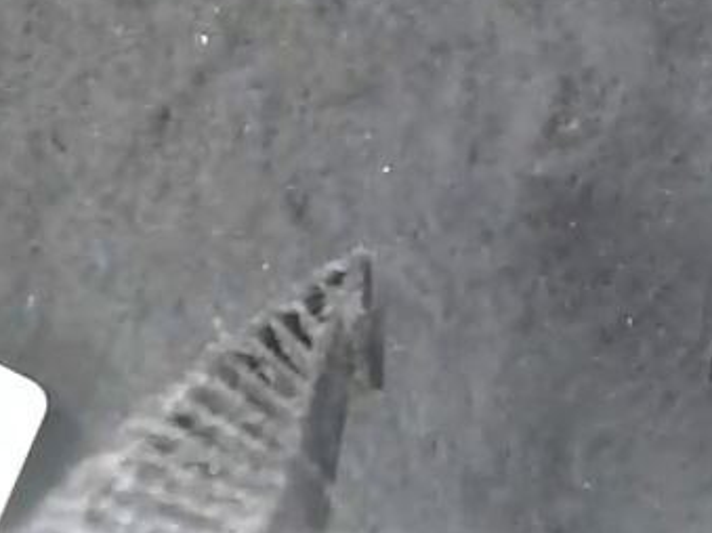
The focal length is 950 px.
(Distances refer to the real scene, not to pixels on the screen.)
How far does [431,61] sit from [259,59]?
2.9cm

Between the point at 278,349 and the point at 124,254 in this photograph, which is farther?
the point at 124,254

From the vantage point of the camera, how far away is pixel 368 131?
0.155m

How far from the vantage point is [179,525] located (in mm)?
89

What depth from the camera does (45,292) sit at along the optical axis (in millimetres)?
170

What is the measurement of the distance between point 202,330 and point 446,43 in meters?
0.062

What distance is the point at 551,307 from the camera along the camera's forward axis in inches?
5.86

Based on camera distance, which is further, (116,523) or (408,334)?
(408,334)

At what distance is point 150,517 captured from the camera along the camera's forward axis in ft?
0.296

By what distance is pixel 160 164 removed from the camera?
0.164 metres

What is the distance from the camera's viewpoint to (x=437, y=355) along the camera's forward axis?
0.505 feet

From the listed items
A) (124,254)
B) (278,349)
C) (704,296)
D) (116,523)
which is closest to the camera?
(116,523)

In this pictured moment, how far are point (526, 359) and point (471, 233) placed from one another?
2.2cm

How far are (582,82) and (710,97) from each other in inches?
0.78

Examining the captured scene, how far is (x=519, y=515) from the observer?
0.500 ft

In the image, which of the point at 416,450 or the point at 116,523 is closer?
the point at 116,523

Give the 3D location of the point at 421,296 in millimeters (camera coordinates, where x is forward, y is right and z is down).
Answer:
(154, 10, 5)

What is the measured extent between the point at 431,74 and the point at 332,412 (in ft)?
0.207

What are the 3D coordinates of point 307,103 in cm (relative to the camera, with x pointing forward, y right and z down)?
(15.7, -0.8, -2.7)

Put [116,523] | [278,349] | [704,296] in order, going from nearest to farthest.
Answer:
[116,523], [278,349], [704,296]

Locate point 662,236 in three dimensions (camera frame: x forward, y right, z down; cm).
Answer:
(14.4, 4.7, -0.4)

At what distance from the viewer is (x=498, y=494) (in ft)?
0.502
